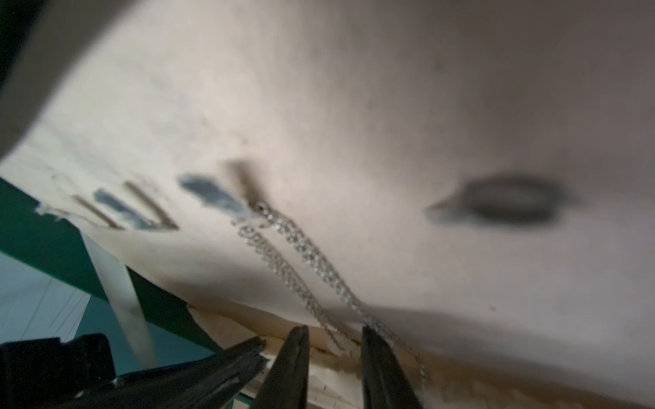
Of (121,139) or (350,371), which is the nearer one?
(121,139)

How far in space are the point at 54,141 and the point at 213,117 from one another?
0.05 m

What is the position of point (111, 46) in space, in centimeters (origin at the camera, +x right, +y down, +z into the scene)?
(-3.5, -2.4, 4.0)

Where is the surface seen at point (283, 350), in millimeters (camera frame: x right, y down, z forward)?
(-14, 42, 80)

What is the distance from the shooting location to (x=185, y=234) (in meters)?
0.09

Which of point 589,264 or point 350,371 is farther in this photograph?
point 350,371

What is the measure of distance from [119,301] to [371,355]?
13.2 cm

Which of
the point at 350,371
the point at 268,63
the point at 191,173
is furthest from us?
the point at 350,371

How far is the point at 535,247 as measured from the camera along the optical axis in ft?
0.14

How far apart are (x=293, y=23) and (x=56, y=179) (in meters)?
0.10

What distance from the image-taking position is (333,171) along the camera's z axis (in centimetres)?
4.6

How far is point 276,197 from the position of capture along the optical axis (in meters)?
0.06

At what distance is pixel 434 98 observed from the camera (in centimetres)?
3.4

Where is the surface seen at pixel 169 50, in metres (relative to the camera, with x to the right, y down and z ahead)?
(-0.024, -0.022, 0.038)

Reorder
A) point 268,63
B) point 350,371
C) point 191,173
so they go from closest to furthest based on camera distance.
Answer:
point 268,63
point 191,173
point 350,371

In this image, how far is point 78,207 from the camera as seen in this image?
0.322 feet

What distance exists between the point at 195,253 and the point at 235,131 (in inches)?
2.72

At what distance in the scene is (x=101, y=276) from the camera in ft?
0.42

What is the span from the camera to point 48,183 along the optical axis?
87 millimetres

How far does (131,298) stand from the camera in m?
0.13
